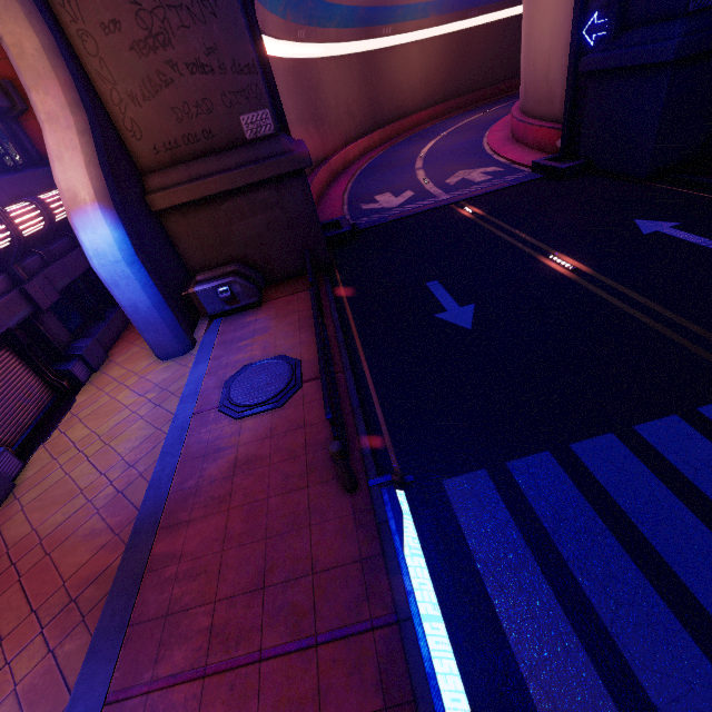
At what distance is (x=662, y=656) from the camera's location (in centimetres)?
367

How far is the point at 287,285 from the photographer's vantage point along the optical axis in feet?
43.0

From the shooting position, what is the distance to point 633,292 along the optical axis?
8.45 m

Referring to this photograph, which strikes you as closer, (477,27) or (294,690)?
(294,690)

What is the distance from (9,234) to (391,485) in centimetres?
1112

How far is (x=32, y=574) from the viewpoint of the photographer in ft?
19.4

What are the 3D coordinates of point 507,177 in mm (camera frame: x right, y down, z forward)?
(7685, -9036, 18016)

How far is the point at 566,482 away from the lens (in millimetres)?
5293

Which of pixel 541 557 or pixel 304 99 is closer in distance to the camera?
pixel 541 557

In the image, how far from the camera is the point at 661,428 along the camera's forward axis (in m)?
5.61

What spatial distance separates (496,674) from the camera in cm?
385

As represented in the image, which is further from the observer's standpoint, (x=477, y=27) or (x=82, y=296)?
(x=477, y=27)

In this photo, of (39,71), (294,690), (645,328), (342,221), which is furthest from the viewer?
(342,221)

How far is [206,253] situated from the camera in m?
12.5

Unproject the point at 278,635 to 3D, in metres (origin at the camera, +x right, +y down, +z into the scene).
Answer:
(-0.96, 3.48, 4.43)

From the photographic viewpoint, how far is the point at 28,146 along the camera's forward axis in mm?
11734

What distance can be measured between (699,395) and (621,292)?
11.5 feet

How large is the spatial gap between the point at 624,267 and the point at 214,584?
11485mm

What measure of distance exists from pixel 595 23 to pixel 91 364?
22401mm

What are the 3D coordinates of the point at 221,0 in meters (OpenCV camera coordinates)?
(-3.54, -9.38, 9.40)

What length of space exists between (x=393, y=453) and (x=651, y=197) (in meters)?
13.3

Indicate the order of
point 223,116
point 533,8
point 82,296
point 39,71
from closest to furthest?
point 39,71 → point 223,116 → point 82,296 → point 533,8

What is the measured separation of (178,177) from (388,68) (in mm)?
36080
